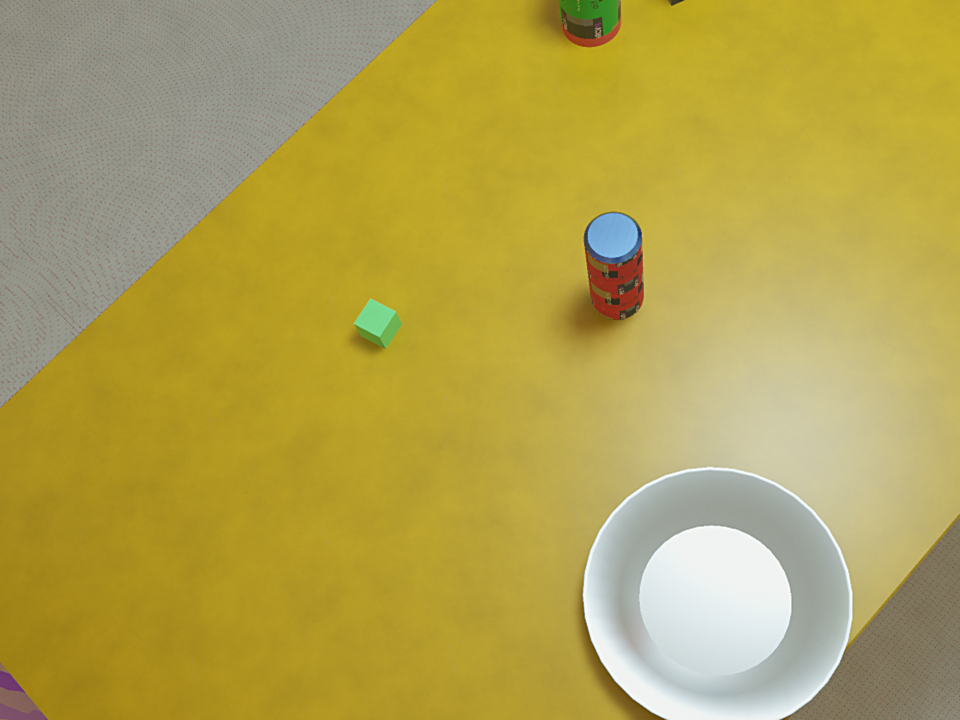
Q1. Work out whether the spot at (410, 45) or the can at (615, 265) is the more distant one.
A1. spot at (410, 45)

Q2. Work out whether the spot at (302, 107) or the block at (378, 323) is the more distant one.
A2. spot at (302, 107)

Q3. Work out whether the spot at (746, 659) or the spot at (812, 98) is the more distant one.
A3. spot at (812, 98)

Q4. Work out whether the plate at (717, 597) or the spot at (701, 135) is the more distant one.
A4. spot at (701, 135)

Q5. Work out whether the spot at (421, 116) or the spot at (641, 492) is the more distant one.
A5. spot at (421, 116)

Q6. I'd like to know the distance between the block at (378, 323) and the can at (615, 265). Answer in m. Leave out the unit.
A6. 0.26

